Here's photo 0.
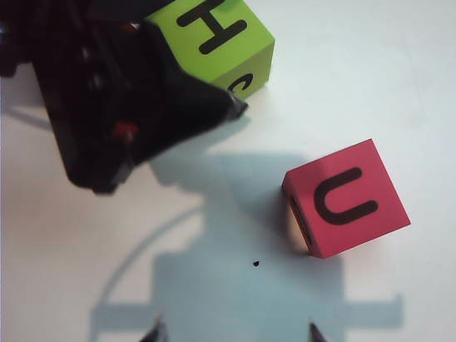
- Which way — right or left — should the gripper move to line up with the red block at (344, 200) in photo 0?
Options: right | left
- right
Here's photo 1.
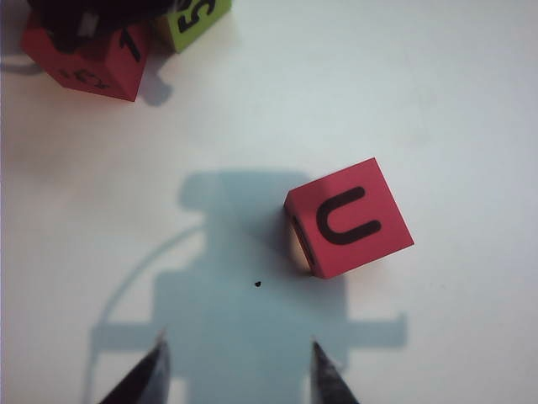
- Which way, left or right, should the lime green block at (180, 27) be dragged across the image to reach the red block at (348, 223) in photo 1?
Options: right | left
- right
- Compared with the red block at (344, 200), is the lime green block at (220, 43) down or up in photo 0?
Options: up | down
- up
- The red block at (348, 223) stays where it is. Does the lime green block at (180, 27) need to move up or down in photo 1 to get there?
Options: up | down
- down
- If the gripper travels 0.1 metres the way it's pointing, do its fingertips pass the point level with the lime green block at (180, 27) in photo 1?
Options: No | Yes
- No
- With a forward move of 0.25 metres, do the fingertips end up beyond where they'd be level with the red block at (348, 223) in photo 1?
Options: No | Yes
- Yes
